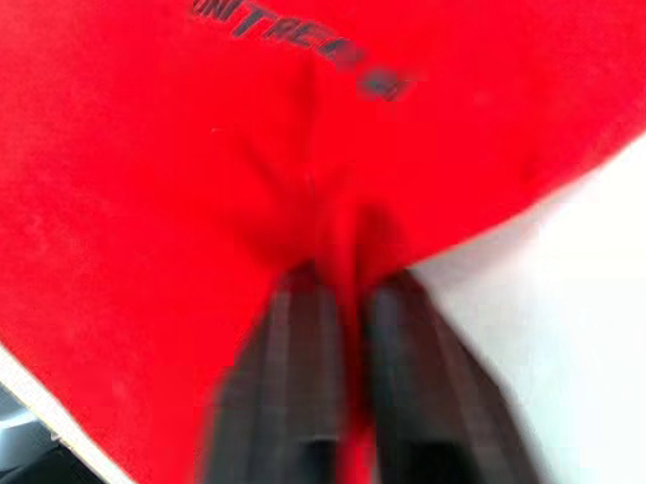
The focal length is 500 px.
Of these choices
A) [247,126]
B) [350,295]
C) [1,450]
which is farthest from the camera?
[1,450]

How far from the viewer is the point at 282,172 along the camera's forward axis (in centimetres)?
10.3

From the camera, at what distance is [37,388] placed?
0.395ft

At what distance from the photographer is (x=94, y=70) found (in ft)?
0.423

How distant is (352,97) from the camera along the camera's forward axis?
0.101 m

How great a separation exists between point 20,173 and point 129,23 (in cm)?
4.9

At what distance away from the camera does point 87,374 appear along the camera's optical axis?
113 mm

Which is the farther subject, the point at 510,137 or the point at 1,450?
the point at 1,450

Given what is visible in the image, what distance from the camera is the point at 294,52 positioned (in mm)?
109

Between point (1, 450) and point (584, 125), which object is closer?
point (584, 125)

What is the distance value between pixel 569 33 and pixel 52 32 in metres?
0.134

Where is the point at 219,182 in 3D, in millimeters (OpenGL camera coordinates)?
(-22, 13, -108)

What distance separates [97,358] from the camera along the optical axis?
11.3cm

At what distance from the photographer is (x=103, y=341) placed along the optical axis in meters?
0.113

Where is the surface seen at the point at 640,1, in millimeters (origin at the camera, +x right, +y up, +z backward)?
(57, 43, -88)

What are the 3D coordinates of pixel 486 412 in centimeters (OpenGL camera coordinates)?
(2.0, -2.1, -6.3)

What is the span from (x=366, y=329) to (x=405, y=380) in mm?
10

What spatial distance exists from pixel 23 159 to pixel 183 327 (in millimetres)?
69

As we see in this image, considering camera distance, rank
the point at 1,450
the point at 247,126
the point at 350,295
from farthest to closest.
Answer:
1. the point at 1,450
2. the point at 247,126
3. the point at 350,295

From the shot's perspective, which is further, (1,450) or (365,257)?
(1,450)

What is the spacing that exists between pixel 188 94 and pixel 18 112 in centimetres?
5.7

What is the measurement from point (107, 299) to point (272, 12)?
0.076 meters

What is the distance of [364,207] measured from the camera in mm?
87
